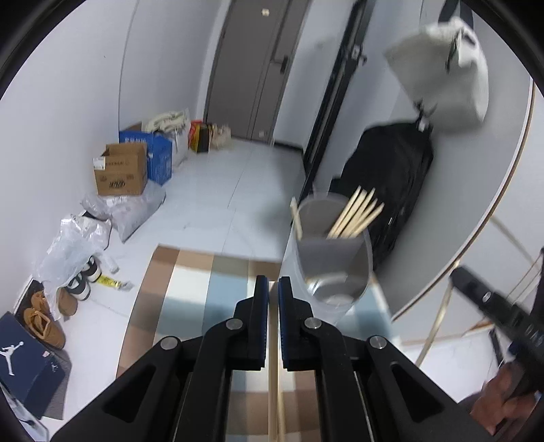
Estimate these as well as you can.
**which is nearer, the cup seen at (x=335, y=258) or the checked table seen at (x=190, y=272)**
The cup.

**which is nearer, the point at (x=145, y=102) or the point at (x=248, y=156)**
The point at (x=145, y=102).

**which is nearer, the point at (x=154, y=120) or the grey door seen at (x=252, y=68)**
The point at (x=154, y=120).

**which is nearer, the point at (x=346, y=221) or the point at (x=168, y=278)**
The point at (x=346, y=221).

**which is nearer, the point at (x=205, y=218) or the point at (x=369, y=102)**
The point at (x=369, y=102).

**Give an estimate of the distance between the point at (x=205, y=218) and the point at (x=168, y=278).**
About 80.2 centimeters.

